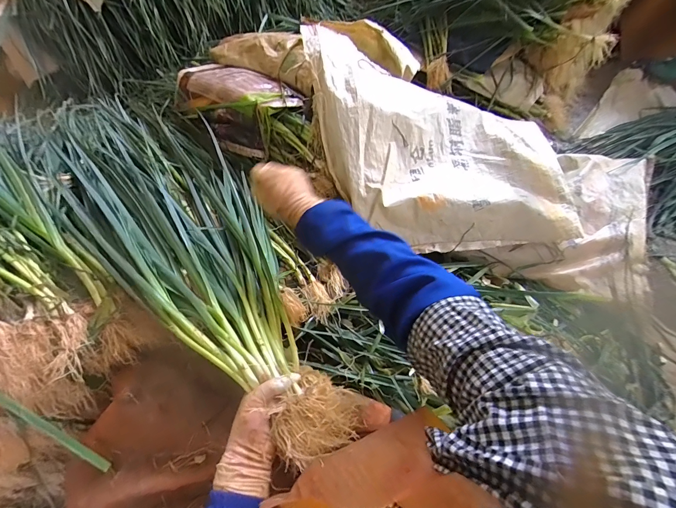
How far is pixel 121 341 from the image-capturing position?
0.534 metres

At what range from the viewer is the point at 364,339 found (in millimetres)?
746

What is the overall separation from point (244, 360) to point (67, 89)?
4.845ft

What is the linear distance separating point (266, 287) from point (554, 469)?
44.9 centimetres

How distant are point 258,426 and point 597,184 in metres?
1.056

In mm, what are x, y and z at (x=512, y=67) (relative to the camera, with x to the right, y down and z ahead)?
(597, -637, 1126)

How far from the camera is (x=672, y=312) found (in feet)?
3.094

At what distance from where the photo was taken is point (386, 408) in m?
0.516

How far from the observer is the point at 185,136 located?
88.5 cm

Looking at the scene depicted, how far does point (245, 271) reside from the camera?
0.585 meters

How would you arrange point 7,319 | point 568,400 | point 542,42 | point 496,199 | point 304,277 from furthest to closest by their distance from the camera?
1. point 542,42
2. point 496,199
3. point 304,277
4. point 7,319
5. point 568,400

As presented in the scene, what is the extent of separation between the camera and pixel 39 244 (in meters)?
0.554

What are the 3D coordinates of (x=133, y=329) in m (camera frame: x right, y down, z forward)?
(-0.344, 0.126, 0.554)

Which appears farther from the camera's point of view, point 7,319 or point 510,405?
point 7,319

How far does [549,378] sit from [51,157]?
883 mm

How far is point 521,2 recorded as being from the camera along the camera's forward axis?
1.024m

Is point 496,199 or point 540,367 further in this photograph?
point 496,199

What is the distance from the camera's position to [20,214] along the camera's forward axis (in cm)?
56.1

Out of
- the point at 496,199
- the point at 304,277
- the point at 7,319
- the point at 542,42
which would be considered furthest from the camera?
the point at 542,42

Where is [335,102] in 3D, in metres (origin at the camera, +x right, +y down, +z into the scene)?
(-0.006, -0.326, 0.710)

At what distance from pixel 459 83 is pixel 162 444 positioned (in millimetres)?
1334

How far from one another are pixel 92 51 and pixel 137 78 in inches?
6.93

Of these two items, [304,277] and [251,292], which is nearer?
[251,292]
